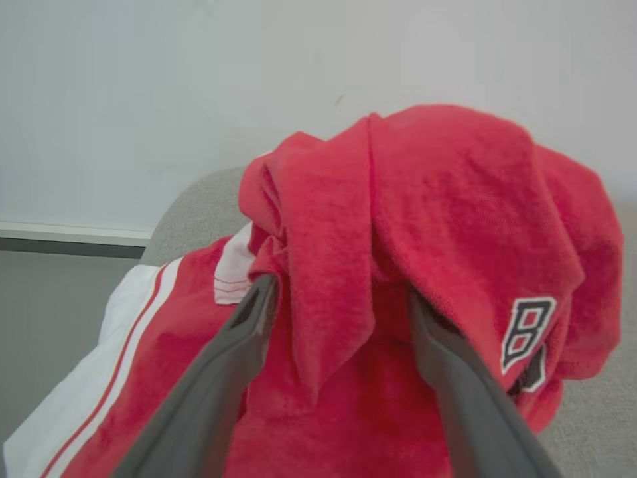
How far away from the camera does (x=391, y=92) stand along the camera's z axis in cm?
36.1

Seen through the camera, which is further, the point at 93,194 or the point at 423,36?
the point at 93,194

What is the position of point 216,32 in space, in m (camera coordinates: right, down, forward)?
(-0.099, -0.200, 0.331)

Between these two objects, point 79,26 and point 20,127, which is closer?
point 79,26

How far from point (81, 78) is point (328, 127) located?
0.897 ft

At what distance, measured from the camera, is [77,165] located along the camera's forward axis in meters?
0.460

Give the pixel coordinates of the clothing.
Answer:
(452, 220)

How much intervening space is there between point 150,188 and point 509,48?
0.479 meters

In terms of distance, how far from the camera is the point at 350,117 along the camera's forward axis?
386mm

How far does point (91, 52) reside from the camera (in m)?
0.350

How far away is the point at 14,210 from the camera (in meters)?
0.529

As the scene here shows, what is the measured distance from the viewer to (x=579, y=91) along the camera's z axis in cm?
33.8

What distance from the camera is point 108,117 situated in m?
0.405

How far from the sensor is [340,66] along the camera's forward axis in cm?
34.6

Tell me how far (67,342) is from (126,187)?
0.260m

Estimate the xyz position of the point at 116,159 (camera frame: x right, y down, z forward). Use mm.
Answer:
(-267, -104, 449)

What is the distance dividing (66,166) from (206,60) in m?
0.270

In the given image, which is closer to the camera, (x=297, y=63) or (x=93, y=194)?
(x=297, y=63)
